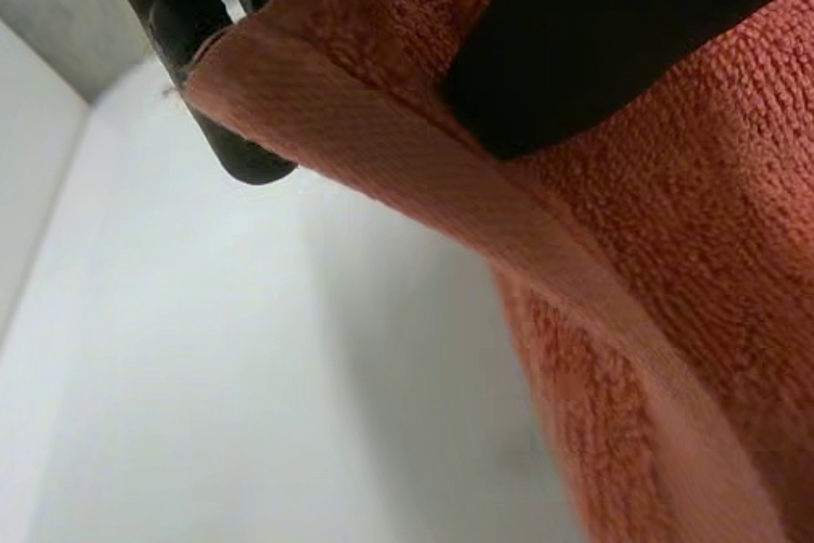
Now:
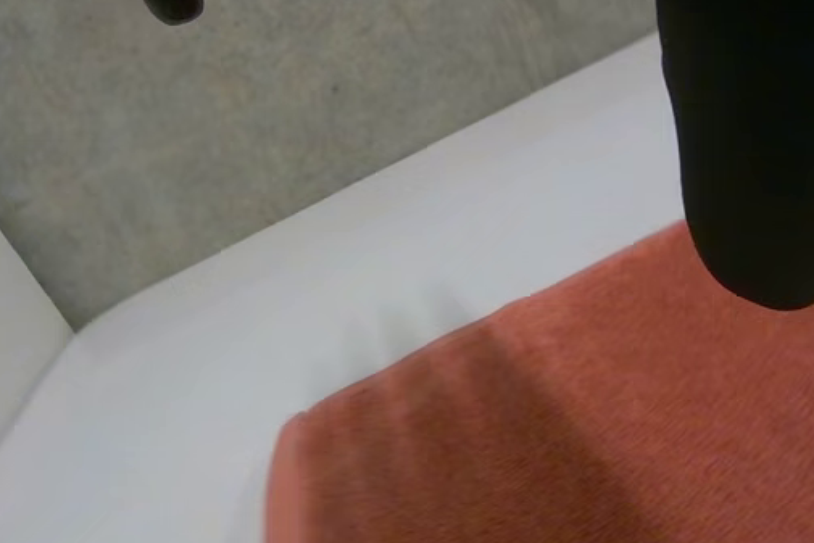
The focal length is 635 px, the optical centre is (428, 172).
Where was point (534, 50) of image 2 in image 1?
out of view
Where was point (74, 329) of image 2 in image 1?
[89, 102]
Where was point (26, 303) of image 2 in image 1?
[35, 78]
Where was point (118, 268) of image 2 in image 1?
[119, 36]
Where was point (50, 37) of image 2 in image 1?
out of view
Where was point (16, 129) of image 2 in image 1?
out of view
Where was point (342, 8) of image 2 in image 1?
out of view
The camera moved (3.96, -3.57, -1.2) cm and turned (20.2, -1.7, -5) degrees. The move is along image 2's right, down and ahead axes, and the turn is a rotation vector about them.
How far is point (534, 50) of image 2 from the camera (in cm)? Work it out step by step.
Match in image 1: out of view, so can't triangulate
Depth: about 70.5 cm
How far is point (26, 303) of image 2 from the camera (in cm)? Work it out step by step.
Match in image 1: (35, 78)
Lens distortion: small
With the camera's turn undone = (35, 78) rotated by (-20.2, 1.7, 5) degrees = (60, 271)
Shift in x = 60 - 26 = 34 px
Pixels from centre = 60 - 428 = -368 px
Depth = (focal length * move right - pixels from centre * move ahead) / shift = (635 * 3.96 - (-368) * (-1.2)) / 34 = (2514.6 - 441.6) / 34 = 2073 / 34 = 61.0 cm
